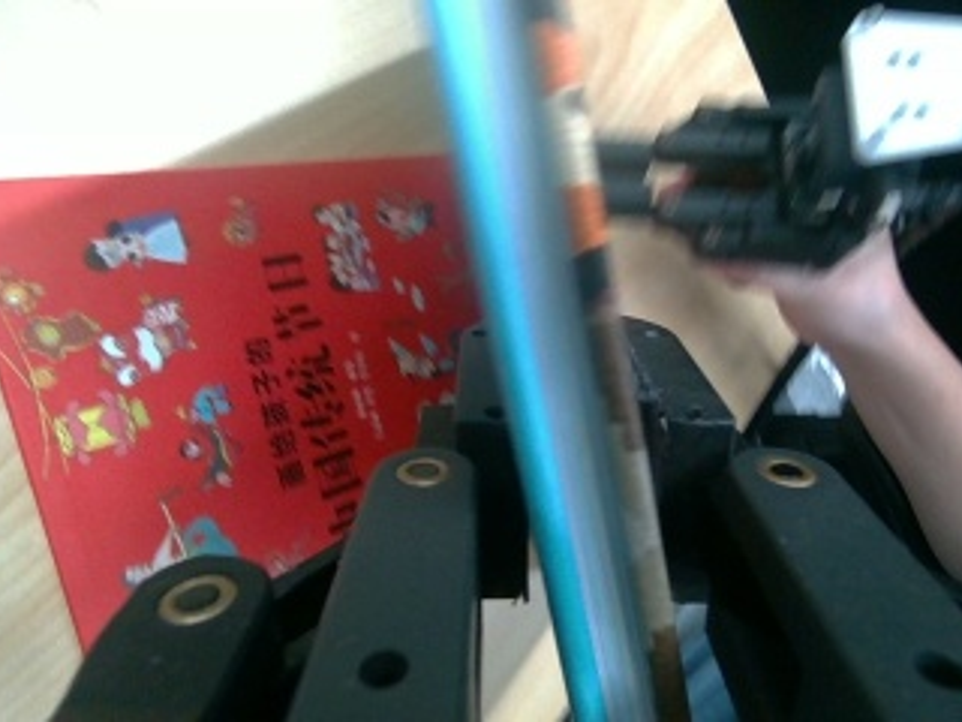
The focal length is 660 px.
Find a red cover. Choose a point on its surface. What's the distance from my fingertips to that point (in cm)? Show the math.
Where the fingertips would meet: at (557, 372), depth ≈ 11.2 cm
Red cover: at (226, 308), depth ≈ 22.5 cm
Forward = object depth - fingertip depth = 22.5 - 11.2 = 11.3 cm
Right of the fingertips ≈ -10.4 cm
Down from the fingertips ≈ -2.0 cm
Straight-line distance = √(forward² + right² + down²) = √(11.3² + (-10.4)² + (-2.0)²) = 15.5 cm
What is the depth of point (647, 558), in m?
0.067
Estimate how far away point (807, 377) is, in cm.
44.5
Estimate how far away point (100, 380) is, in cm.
20.0
